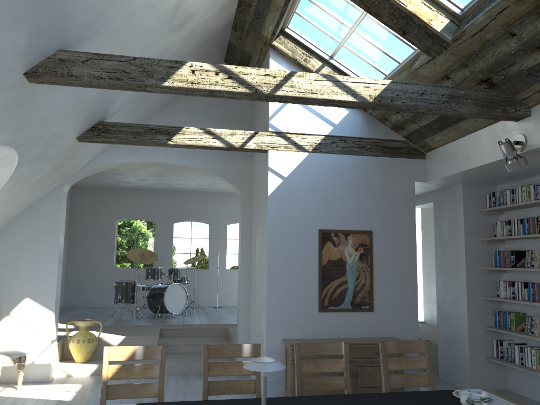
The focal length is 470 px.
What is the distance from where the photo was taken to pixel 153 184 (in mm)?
11104

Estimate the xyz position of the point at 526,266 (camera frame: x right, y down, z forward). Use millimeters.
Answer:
(3148, 788, 5750)

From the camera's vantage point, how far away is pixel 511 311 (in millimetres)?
6115

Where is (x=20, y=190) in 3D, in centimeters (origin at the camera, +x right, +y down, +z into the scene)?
(-305, -15, 571)

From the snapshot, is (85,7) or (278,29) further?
(278,29)

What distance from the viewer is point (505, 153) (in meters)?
4.62

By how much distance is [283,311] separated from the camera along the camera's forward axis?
5.82 meters

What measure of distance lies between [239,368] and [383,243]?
3.11m

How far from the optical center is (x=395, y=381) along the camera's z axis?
392 centimetres

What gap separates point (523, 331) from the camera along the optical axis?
585 cm

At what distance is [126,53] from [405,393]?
13.0 ft

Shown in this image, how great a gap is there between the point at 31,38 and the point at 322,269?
408 cm

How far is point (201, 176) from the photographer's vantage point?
9.97 meters

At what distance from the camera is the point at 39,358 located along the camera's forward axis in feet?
20.9

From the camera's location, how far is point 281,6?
5.28 metres

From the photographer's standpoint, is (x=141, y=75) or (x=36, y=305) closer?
(x=141, y=75)

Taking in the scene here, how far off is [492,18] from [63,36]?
3.46 metres

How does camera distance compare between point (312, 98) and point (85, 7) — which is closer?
point (85, 7)

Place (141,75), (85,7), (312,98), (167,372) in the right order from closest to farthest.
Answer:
1. (85,7)
2. (141,75)
3. (312,98)
4. (167,372)

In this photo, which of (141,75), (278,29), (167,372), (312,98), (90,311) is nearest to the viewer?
(141,75)

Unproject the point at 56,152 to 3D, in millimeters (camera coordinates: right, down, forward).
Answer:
(-2532, -590, 5537)

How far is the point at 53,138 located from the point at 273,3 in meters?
2.88

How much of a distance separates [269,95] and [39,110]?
217 centimetres
